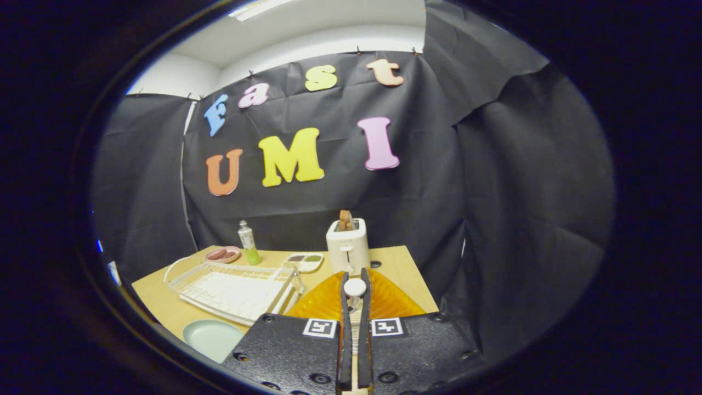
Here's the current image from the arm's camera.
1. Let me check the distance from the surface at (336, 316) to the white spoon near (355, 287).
~33 millimeters
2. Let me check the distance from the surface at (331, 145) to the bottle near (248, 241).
~627 millimeters
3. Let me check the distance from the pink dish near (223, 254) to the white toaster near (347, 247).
~682 millimeters
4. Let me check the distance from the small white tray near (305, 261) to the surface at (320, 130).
~696 millimeters
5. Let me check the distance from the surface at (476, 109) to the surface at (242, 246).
~1413 millimeters
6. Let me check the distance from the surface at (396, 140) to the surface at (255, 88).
~993 millimeters
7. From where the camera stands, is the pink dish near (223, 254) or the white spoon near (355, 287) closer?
Closer: the white spoon
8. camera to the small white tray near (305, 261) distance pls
About 619 millimeters.
